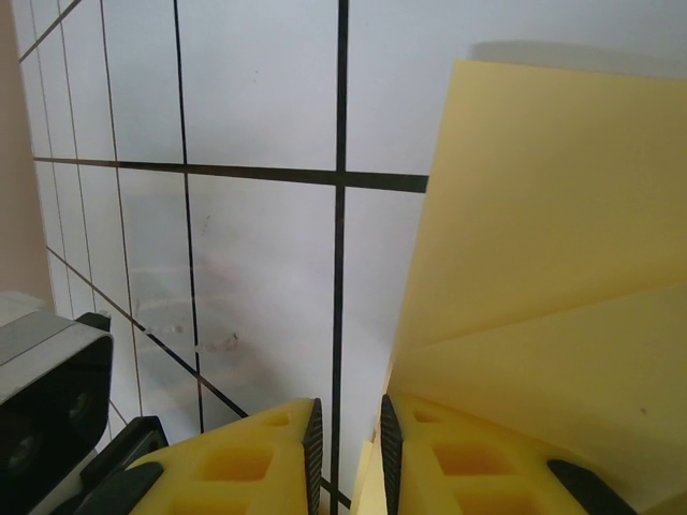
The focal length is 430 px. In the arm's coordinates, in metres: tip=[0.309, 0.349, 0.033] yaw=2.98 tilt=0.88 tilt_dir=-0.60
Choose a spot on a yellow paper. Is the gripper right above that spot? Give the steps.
Yellow paper: pixel (537, 237)
Going straight down, the gripper lands at: (402, 394)
Error right in the picture ≈ 0.032 m
Error up in the picture ≈ 0.040 m
Picture right, in the arm's axes = (cos(yaw), sin(yaw)) = (cos(2.98), sin(2.98)) = (-0.987, 0.161)
Picture up, in the arm's axes = (-sin(yaw), cos(yaw)) = (-0.161, -0.987)
Move = error right × picture right + error up × picture up = 0.032 × (-0.987, 0.161) + 0.040 × (-0.161, -0.987) = (-0.038, -0.034) m
Goal = tip + move = (0.309, 0.349) + (-0.038, -0.034) = (0.271, 0.315) m
Distance to move = √((-0.038)² + (-0.034)²) = 0.051 m
Lined up (within 0.02 m)? 0.051 ≥ 0.02, so no
